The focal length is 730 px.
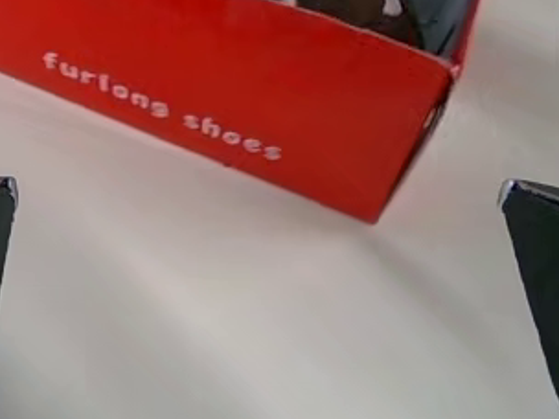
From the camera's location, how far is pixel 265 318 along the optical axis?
0.250 meters

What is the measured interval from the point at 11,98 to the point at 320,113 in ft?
0.426

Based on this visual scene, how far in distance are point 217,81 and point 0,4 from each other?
87 millimetres

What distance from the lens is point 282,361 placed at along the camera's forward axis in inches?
9.49

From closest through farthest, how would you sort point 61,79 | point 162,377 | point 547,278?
point 547,278
point 162,377
point 61,79

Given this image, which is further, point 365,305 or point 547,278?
point 365,305

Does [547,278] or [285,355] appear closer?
[547,278]

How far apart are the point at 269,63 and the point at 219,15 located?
0.023 metres

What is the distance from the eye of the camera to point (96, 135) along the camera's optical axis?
28.5 cm

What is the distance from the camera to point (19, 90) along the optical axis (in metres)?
0.291

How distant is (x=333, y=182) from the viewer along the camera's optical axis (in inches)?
10.68

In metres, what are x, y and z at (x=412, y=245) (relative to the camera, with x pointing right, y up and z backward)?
(0.051, -0.014, -0.287)

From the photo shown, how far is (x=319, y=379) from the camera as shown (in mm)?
240

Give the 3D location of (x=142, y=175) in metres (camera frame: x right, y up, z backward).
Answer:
(-0.053, 0.013, -0.278)

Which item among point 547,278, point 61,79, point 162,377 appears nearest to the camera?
point 547,278

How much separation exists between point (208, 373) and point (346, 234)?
0.082 metres

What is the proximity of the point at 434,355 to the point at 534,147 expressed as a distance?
0.128m

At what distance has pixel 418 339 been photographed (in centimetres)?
26.0

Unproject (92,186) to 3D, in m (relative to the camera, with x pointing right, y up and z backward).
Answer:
(-0.071, 0.009, -0.270)

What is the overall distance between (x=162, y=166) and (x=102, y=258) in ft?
0.163

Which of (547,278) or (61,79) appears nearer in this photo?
(547,278)

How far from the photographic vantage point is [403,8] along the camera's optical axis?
27.7 cm

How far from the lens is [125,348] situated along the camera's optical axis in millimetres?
231
